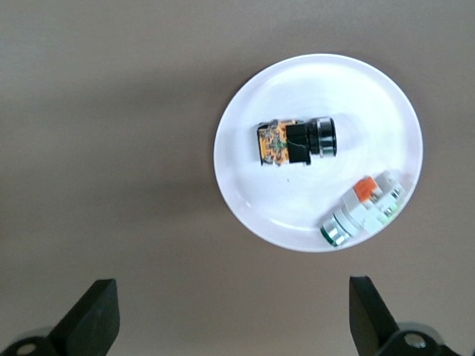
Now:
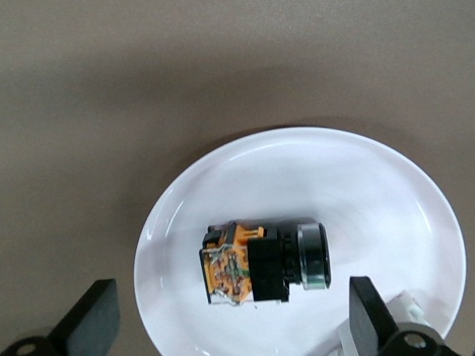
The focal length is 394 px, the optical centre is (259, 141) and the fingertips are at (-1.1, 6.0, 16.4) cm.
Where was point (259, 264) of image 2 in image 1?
[293, 137]
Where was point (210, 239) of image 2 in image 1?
[262, 126]
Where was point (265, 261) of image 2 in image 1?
[297, 135]
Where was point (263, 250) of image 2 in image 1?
[295, 130]
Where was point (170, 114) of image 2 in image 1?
[236, 49]
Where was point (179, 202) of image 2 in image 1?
[242, 105]
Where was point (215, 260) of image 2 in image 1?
[266, 136]
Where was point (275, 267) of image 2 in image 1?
[303, 139]
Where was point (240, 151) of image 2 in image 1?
[281, 71]
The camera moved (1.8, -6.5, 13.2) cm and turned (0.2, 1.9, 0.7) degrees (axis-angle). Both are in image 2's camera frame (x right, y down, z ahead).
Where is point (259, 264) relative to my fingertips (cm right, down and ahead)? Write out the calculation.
In image 1: (293, 137)
Lens distortion: small
With the camera's turn undone = (293, 137) rotated by (-0.2, -1.9, -0.7) degrees = (280, 138)
Shift in y = 138 − 264 = -126 px
Pixels from centre = 138 − 141 = -3 px
Depth = (focal length × move down − pixels from centre × move ahead) / shift = (394 × (-6.5) − (-3) × 13.2) / (-126) = (-2561 − (-39.6)) / (-126) = -2521.4 / (-126) = 20.0 cm
Right of the camera = (x − centre x) × depth / focal length = (259 − 259) × 20.0 / 394 = 0.0 cm
Down from the camera = (y − centre y) × depth / focal length = (264 − 141) × 20.0 / 394 = 6.2 cm
From the fingertips = (right, down, depth) − fingertips = (0.0, 6.2, 20.0) − (-1.1, 6.0, 16.4) = (1.1, 0.2, 3.6) cm
Is that point where the fingertips would close? no
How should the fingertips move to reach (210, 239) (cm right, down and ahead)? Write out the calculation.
In image 1: (262, 126)
Lens distortion: small
With the camera's turn undone = (262, 126) rotated by (-0.2, -1.9, -0.7) degrees = (249, 127)
Shift in y = 127 − 239 = -112 px
Pixels from centre = 127 − 141 = -14 px
Depth = (focal length × move down − pixels from centre × move ahead) / shift = (394 × (-6.5) − (-14) × 13.2) / (-112) = (-2561 − (-184.8)) / (-112) = -2376.2 / (-112) = 21.2 cm
Right of the camera = (x − centre x) × depth / focal length = (210 − 259) × 21.2 / 394 = -2.6 cm
Down from the camera = (y − centre y) × depth / focal length = (239 − 141) × 21.2 / 394 = 5.3 cm
From the fingertips = (right, down, depth) − fingertips = (-2.6, 5.3, 21.2) − (-1.1, 6.0, 16.4) = (-1.5, -0.7, 4.8) cm
Is that point where the fingertips would close? no
